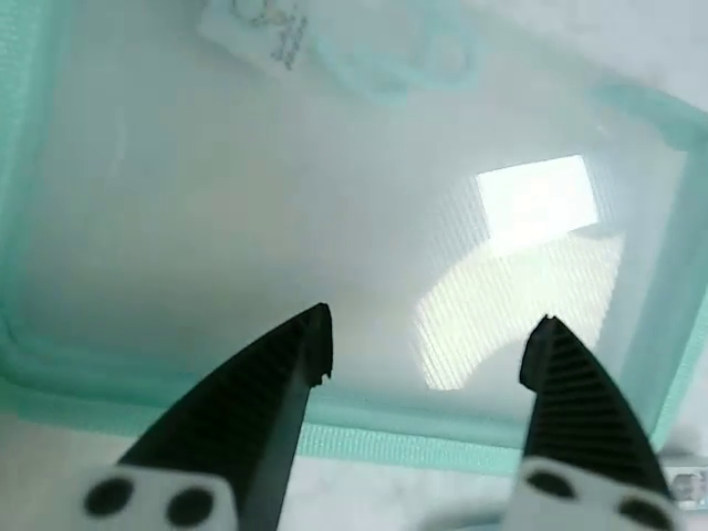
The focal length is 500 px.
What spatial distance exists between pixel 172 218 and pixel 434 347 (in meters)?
0.09

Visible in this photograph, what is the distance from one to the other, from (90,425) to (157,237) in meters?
0.05

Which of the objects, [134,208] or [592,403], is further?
[134,208]

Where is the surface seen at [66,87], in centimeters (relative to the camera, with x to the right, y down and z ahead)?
(-7.8, -4.7, 13.1)

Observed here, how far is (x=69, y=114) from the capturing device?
0.13 m

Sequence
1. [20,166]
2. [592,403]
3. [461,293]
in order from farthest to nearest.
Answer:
1. [461,293]
2. [20,166]
3. [592,403]

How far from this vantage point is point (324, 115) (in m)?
0.15

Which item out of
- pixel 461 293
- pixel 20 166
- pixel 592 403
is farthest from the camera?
pixel 461 293

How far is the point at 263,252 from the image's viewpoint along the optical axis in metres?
0.14

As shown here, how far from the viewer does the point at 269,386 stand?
0.10m

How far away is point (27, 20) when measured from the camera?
0.422 feet

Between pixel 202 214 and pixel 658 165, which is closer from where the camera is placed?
pixel 202 214

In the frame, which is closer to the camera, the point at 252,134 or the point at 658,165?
the point at 252,134

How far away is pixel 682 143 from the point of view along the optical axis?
20.3 cm

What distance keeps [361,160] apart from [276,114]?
0.095 feet

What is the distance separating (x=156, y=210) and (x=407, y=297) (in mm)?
78

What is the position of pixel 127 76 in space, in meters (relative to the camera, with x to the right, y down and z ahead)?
(-0.065, -0.051, 0.136)

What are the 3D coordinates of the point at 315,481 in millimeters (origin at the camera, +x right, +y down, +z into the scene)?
(-14, 62, 144)

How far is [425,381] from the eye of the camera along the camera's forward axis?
157 mm

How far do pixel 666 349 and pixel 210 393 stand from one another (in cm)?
17.3

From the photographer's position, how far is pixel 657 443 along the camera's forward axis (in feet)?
0.61

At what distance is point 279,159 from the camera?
148 mm

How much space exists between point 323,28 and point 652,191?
0.455 feet
